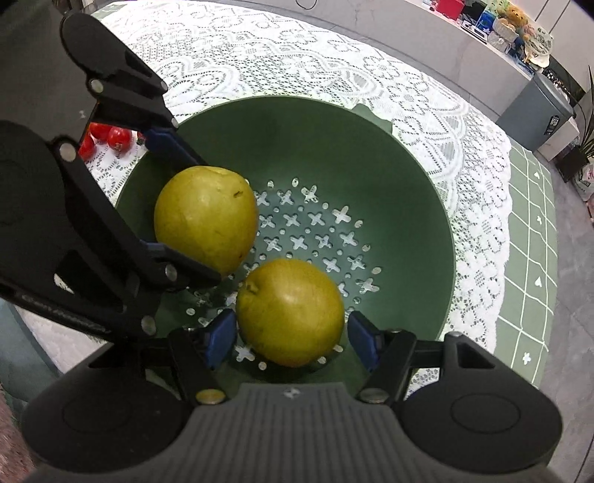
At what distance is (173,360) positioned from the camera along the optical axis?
0.075 metres

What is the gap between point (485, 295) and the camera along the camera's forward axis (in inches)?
8.82

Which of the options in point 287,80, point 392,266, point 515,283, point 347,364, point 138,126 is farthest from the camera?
point 287,80

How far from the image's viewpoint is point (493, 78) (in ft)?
2.908

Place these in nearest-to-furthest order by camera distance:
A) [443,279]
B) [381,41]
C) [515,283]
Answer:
[443,279] < [515,283] < [381,41]

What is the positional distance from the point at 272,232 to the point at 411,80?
326mm

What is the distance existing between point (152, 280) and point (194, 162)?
0.285ft

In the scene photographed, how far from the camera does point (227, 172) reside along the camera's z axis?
0.146 meters

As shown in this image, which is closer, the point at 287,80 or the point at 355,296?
the point at 355,296

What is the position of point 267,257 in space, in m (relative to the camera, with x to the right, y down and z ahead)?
(-0.019, 0.005, 0.214)

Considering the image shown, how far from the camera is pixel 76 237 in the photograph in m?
0.062

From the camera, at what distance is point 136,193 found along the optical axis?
14.1 centimetres

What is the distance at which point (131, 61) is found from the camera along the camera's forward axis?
4.07 inches

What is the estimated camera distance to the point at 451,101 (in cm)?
32.8

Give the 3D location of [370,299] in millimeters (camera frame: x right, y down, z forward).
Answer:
(58, 37, 201)

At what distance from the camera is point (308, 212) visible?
231 millimetres

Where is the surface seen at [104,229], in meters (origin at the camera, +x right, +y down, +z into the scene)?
(-0.063, -0.007, 0.077)

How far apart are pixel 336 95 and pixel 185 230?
0.258 metres

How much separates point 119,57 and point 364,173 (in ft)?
0.571

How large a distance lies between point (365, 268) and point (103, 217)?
186mm

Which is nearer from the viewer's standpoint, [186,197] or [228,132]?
[186,197]

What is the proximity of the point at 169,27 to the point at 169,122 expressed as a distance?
41.1cm

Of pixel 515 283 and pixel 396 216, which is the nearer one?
pixel 396 216
